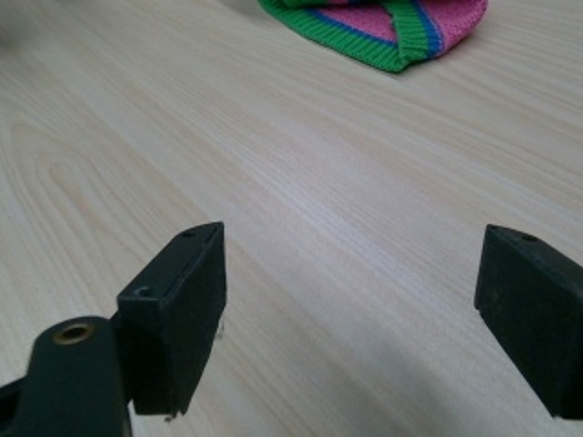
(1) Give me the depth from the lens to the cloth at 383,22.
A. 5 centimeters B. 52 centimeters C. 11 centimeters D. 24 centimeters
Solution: D
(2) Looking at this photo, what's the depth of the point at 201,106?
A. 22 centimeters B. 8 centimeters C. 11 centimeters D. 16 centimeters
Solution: A
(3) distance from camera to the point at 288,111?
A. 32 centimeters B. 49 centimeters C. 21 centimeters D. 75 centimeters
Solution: C
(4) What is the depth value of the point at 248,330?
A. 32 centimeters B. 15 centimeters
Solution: B
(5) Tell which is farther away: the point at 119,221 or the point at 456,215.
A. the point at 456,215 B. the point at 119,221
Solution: B
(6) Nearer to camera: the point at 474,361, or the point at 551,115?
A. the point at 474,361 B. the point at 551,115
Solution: A
